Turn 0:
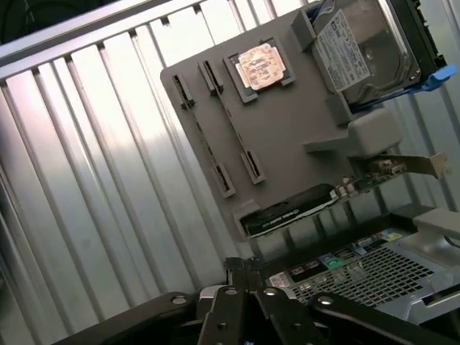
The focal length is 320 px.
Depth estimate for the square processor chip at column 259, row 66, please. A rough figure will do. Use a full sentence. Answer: The square processor chip at column 259, row 66 lies at roughly 35 cm from the camera.
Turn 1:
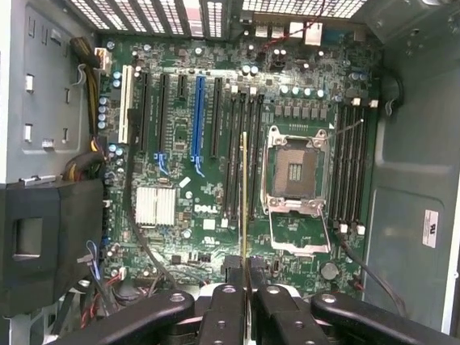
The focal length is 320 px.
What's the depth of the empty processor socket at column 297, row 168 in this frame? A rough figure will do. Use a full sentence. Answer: The scene depth at the empty processor socket at column 297, row 168 is 37 cm.
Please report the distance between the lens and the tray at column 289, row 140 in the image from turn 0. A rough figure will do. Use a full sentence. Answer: The tray at column 289, row 140 in the image from turn 0 sits 36 cm from the camera.
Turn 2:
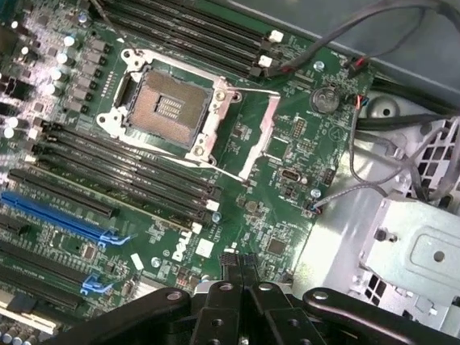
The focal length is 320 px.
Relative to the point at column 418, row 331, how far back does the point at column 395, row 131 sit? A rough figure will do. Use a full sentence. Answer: The front-to-back separation from the point at column 418, row 331 back to the point at column 395, row 131 is 19 cm.
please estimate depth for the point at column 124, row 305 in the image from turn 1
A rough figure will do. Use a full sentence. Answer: The camera sees the point at column 124, row 305 in the image from turn 1 at a depth of 38 cm.
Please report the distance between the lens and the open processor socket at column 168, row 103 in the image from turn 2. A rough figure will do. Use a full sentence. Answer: As far as I can tell, the open processor socket at column 168, row 103 in the image from turn 2 is 25 cm from the camera.
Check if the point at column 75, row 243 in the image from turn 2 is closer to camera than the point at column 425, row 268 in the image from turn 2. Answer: nope
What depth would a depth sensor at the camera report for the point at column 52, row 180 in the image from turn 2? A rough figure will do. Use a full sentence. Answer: The scene depth at the point at column 52, row 180 in the image from turn 2 is 26 cm.
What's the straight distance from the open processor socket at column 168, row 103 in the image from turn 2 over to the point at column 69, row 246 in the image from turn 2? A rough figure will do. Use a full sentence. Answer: In the real scene, the open processor socket at column 168, row 103 in the image from turn 2 and the point at column 69, row 246 in the image from turn 2 are separated by 14 cm, point to point.
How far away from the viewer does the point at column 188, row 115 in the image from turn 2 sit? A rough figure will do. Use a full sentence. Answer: The camera sees the point at column 188, row 115 in the image from turn 2 at a depth of 25 cm.
